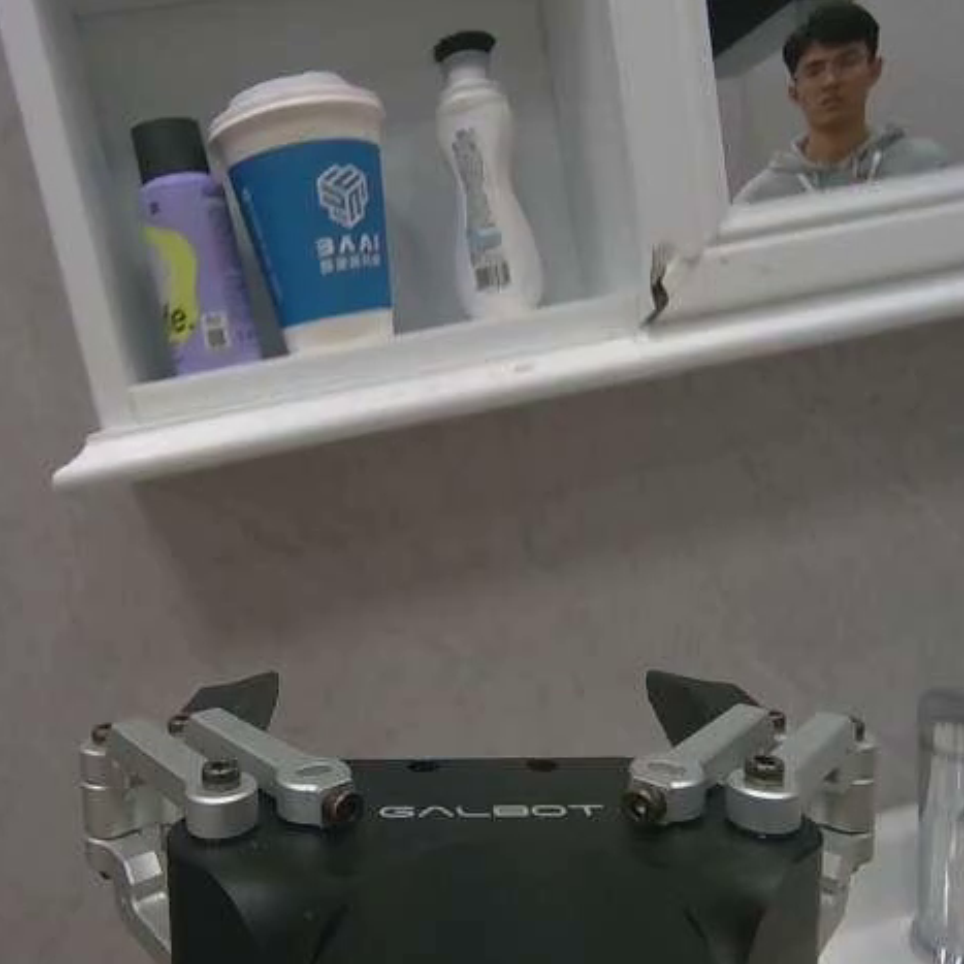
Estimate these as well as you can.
### What length does the purple bottle at pixel (182, 275) have? No need to be exact. Tell me briefly.
About 119 millimeters, I think.

### Report the depth value at the purple bottle at pixel (182, 275). No need to be exact. Tell me briefly.
Roughly 395 millimeters.

### How far from the camera would you say the white bottle at pixel (482, 180) is? No need to be exact. Tell me briefly.
Around 429 millimeters.

